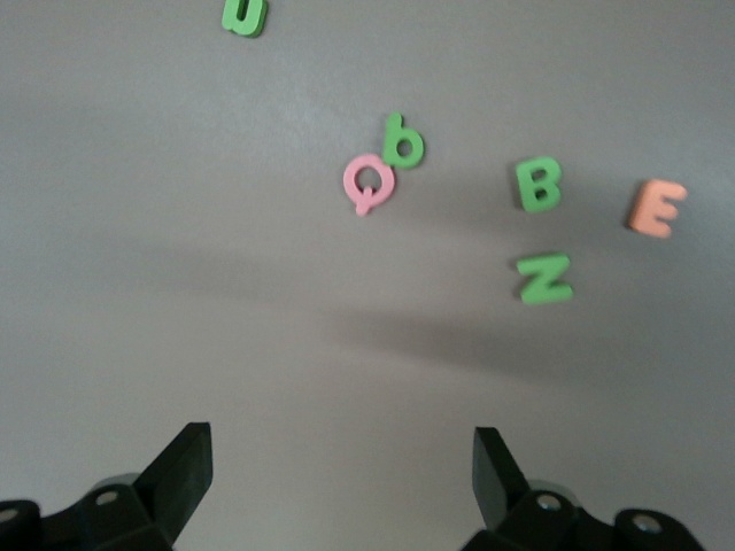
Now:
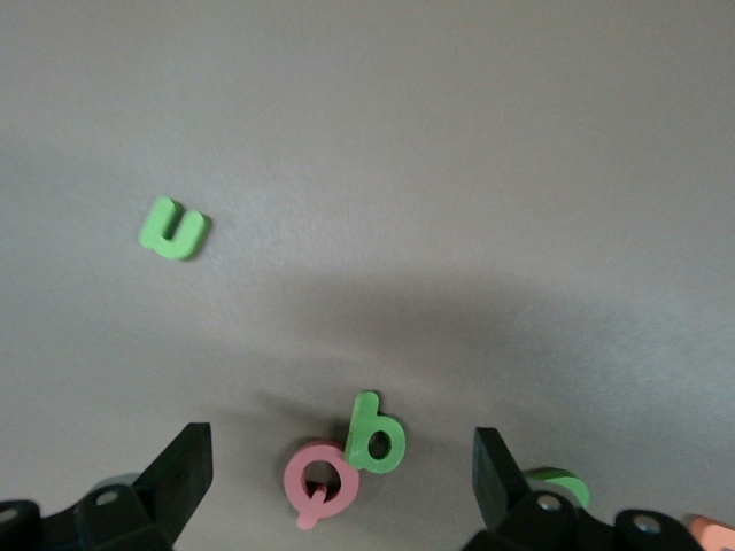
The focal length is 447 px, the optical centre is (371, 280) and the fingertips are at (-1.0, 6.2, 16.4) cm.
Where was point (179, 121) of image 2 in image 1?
out of view
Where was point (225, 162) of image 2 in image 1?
out of view
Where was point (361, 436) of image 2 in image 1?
[391, 142]
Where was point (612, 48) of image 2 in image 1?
out of view
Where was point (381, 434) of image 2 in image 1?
[405, 140]
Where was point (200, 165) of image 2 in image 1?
out of view
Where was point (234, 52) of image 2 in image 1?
out of view
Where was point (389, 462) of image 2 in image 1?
[412, 159]
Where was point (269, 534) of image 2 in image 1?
[339, 224]
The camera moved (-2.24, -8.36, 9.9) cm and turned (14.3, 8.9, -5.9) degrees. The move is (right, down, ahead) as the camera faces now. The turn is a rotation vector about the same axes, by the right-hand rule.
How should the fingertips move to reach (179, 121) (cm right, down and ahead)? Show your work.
Match in image 1: out of view, so can't triangulate
Estimated depth: about 20.7 cm
Right of the camera: about -9.0 cm
Down from the camera: about -7.5 cm
From the fingertips = (right, down, depth) - fingertips = (-9.0, -7.5, 20.7) - (-1.0, 6.2, 16.4) = (-8.0, -13.7, 4.3) cm
Between the fingers? no
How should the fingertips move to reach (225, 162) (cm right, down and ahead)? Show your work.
Match in image 1: out of view, so can't triangulate
Estimated depth: about 20.6 cm
Right of the camera = (x - centre x) * depth / focal length = (225 - 371) * 20.6 / 447 = -6.7 cm
Down from the camera = (y - centre y) * depth / focal length = (162 - 280) * 20.6 / 447 = -5.4 cm
From the fingertips = (right, down, depth) - fingertips = (-6.7, -5.4, 20.6) - (-1.0, 6.2, 16.4) = (-5.7, -11.6, 4.2) cm
Between the fingers? no
